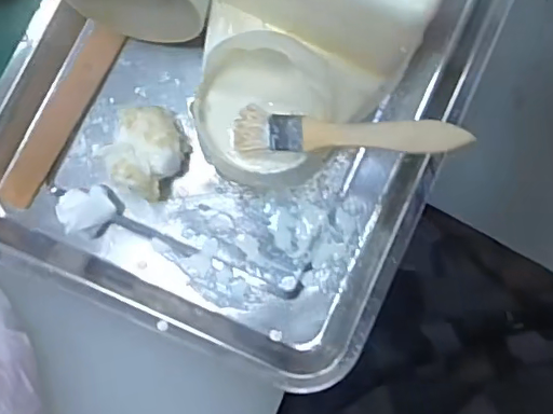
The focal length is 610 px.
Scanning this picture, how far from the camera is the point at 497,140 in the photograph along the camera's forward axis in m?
1.224

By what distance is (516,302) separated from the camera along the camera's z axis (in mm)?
533

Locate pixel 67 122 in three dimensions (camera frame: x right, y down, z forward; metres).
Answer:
(-0.143, -0.060, 0.438)

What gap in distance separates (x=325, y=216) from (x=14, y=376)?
0.219m

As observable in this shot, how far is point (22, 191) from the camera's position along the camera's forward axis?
1.440ft

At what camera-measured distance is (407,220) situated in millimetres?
409

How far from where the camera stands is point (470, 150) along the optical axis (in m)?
1.236

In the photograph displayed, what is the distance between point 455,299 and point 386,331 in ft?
0.225

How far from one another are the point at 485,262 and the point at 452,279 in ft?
0.137

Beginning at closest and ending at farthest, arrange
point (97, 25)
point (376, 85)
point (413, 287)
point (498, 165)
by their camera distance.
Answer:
point (376, 85), point (97, 25), point (413, 287), point (498, 165)

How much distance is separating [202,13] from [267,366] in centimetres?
23.1

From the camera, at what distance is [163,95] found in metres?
0.435

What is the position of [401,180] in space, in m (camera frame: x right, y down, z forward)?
(0.087, -0.019, 0.416)

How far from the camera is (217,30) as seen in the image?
387 millimetres

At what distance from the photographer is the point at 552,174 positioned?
1207mm

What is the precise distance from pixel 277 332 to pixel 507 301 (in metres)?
0.230

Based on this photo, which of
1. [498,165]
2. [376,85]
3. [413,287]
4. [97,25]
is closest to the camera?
[376,85]

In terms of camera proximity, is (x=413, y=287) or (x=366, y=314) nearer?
(x=366, y=314)

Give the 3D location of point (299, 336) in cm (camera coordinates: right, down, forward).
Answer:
(1.8, 8.7, 42.9)

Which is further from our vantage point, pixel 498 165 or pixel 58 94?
pixel 498 165

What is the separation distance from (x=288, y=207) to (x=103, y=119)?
0.466 ft

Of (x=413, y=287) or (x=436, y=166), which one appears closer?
(x=436, y=166)

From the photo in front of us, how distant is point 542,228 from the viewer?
4.027ft
